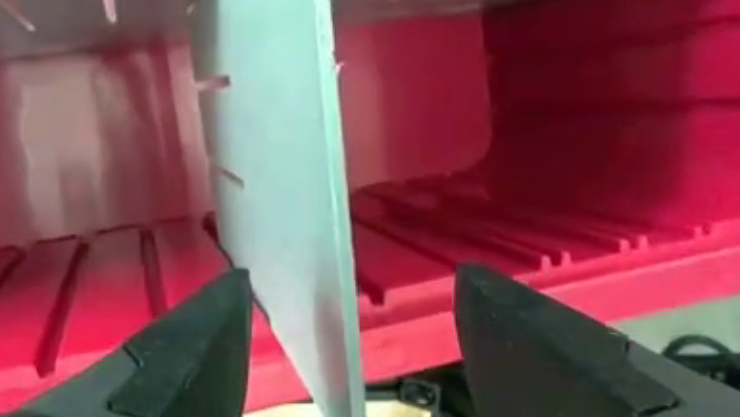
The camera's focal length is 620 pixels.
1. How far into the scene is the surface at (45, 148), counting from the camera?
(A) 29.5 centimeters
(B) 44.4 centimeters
(A)
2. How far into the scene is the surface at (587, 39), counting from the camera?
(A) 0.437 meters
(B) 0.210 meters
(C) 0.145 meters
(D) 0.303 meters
(D)
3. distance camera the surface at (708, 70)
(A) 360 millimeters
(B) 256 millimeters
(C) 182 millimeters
(B)
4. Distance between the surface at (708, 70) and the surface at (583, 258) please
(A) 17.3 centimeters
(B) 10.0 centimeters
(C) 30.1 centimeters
(B)
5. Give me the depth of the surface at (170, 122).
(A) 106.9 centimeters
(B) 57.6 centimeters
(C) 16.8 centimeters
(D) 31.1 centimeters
(D)
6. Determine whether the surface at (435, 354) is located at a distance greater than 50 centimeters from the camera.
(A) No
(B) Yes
(A)
